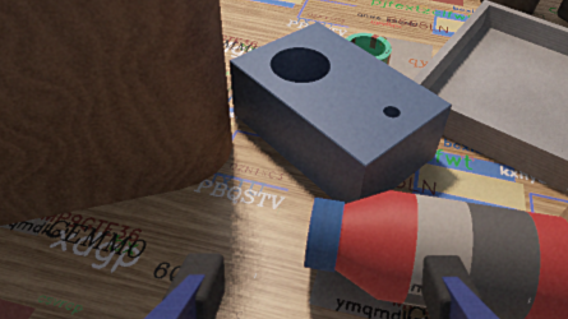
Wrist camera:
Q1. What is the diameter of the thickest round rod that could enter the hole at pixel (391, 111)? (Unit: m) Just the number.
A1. 0.009

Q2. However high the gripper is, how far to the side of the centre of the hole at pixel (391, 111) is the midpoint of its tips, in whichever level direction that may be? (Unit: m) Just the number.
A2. 0.129

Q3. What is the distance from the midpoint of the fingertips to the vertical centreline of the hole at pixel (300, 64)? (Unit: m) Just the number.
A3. 0.160

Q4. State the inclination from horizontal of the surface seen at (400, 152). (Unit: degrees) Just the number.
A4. 90

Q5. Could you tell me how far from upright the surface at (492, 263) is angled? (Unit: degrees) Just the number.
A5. 53

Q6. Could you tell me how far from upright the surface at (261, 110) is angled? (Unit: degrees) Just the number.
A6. 0

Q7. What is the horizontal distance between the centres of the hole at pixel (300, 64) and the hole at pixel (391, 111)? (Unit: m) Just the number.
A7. 0.060

